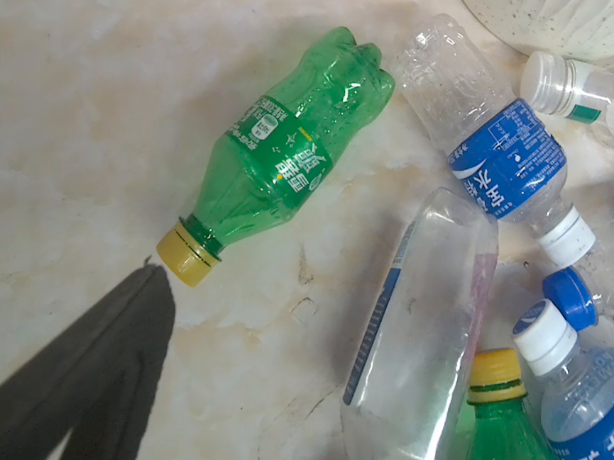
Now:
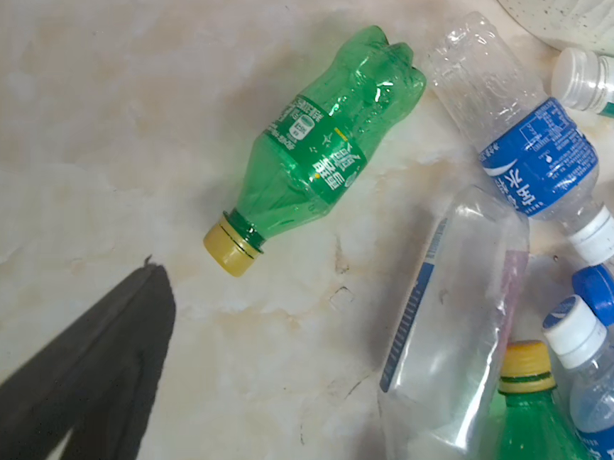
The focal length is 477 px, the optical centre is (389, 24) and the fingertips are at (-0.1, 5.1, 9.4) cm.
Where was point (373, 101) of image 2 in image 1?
[341, 101]
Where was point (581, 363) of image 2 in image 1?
[551, 369]
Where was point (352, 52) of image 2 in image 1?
[319, 54]
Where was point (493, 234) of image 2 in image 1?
[463, 240]
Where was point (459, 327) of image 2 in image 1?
[427, 336]
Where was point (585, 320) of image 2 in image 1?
[555, 324]
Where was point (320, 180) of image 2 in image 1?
[283, 182]
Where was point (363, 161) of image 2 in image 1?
[329, 164]
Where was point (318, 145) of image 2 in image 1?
[281, 145]
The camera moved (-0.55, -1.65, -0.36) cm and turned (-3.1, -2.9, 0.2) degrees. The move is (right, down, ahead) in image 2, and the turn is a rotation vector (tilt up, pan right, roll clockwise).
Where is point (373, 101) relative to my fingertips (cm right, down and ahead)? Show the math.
Match in image 1: (341, 101)
Lens distortion: small
With the camera's turn undone = (341, 101) rotated by (3.1, 2.9, -0.2) degrees = (366, 75)
Shift in y = 75 - 101 = -26 px
Pixels from centre = 75 - 24 = 51 px
Depth = (focal length * move down - pixels from centre * move ahead) / shift = (477 * (-1.65) - 51 * (-0.36)) / (-26) = (-787.05 - (-18.36)) / (-26) = -768.69 / (-26) = 29.6 cm
Right of the camera ≈ -1.0 cm
Down from the camera ≈ 4.5 cm
From the fingertips = (right, down, depth) - fingertips = (-1.0, 4.5, 29.6) - (-0.1, 5.1, 9.4) = (-0.9, -0.6, 20.2) cm
Would the fingertips close on that exact spot? no
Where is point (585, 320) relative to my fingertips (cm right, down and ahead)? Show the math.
Match in image 1: (555, 324)
Lens distortion: small
With the camera's turn undone = (555, 324) rotated by (3.1, 2.9, -0.2) degrees = (578, 294)
Shift in y = 294 - 320 = -26 px
Pixels from centre = 294 - 24 = 270 px
Depth = (focal length * move down - pixels from centre * move ahead) / shift = (477 * (-1.65) - 270 * (-0.36)) / (-26) = (-787.05 - (-97.2)) / (-26) = -689.85 / (-26) = 26.5 cm
Right of the camera ≈ 10.9 cm
Down from the camera ≈ 15.4 cm
From the fingertips = (right, down, depth) - fingertips = (10.9, 15.4, 26.5) - (-0.1, 5.1, 9.4) = (11.0, 10.3, 17.1) cm
Would the fingertips close on that exact spot? no
